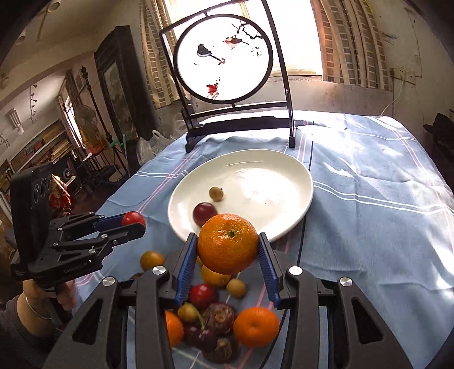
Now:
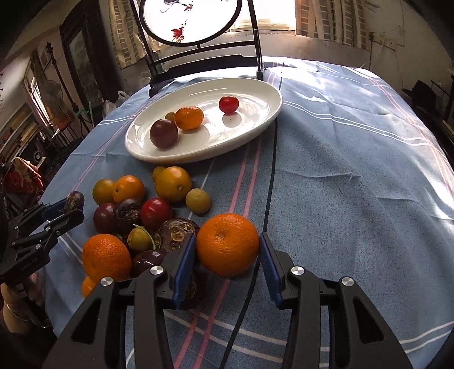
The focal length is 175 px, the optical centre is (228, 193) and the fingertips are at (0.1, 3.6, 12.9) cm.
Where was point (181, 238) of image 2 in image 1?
[223, 319]
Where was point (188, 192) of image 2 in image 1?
[229, 281]
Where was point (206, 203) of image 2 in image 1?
[242, 291]
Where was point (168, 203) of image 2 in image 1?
[212, 287]
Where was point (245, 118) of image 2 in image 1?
[278, 206]
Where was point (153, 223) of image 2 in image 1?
[200, 303]
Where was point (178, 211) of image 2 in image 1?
[220, 293]
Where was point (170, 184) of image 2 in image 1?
[215, 276]
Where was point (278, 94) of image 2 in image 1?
[309, 178]
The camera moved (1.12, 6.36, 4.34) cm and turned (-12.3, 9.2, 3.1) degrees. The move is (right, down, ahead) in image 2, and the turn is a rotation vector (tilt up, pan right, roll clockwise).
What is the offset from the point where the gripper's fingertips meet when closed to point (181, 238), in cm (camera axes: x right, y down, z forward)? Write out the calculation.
Match in image 1: (223, 319)
Lens distortion: too large to triangulate
Depth by eye: about 12.9 cm
Right of the camera: about -3.6 cm
Down from the camera: about 3.5 cm
Offset = (right, down, depth) - fingertips = (-3.6, 3.5, 12.9) - (0.1, 3.6, 12.9) = (-3.7, -0.1, 0.0) cm
Between the fingers? maybe
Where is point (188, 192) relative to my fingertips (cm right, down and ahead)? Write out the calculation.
Match in image 1: (229, 281)
Lens distortion: too large to triangulate
Depth by eye: about 16.2 cm
Right of the camera = (x - centre x) * depth / focal length = (188 - 228) * 16.2 / 175 = -3.7 cm
Down from the camera = (y - centre y) * depth / focal length = (192 - 193) * 16.2 / 175 = -0.1 cm
Offset = (right, down, depth) - fingertips = (-3.7, -0.1, 16.2) - (0.1, 3.6, 12.9) = (-3.8, -3.7, 3.3) cm
Between the fingers? no
